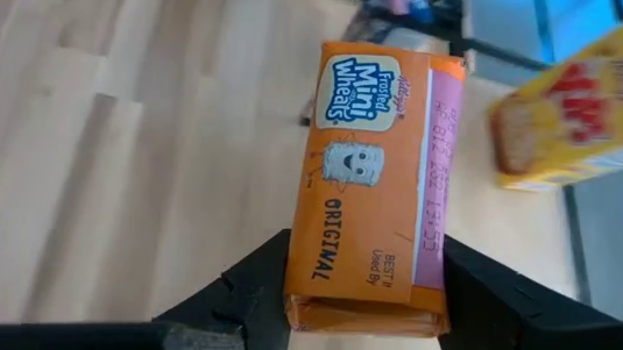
Q: Camera-to-spot at pixel 621,285 range?
A: Around 65.7in
Q: Quick check: how far is the spot at pixel 255,14 from the spot at pixel 621,285?
A: Around 80.9in
Q: Estimate the depth separation of the spot at pixel 287,184 relative to the spot at pixel 334,280.
A: Around 12.5in
Q: Need to know how much deeper the spot at pixel 85,286 is than the spot at pixel 430,288.
A: Around 9.3in
Q: Estimate the distance that separates the spot at pixel 430,288 and the spot at pixel 334,280.
A: Around 0.8in
